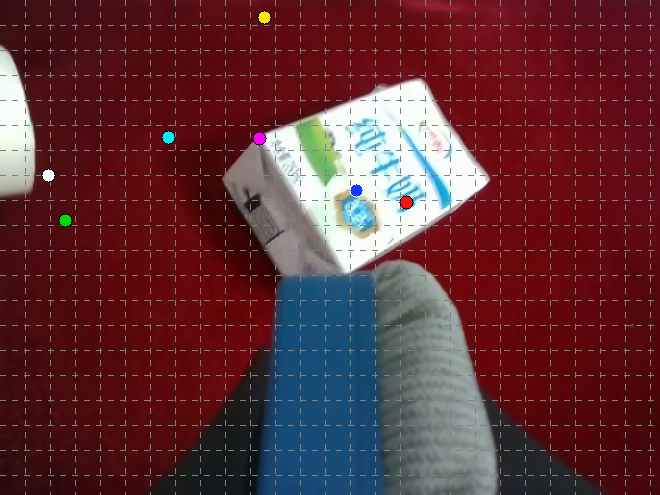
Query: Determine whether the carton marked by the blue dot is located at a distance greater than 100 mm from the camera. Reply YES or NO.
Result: YES
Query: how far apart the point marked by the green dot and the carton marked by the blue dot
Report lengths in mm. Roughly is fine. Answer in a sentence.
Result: It comes to 111 mm.
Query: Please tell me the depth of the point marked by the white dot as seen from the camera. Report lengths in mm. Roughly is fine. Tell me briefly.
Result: 237 mm.
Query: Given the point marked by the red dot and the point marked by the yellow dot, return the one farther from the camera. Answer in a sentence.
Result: The point marked by the yellow dot sits farther back.
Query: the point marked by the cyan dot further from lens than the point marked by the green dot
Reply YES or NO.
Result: YES
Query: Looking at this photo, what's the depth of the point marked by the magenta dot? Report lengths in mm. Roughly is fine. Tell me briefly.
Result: Around 242 mm.
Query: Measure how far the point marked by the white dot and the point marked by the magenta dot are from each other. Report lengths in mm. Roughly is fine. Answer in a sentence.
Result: My estimate is 79 mm.
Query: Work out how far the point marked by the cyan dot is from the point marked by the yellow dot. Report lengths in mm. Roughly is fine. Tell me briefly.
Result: About 98 mm apart.
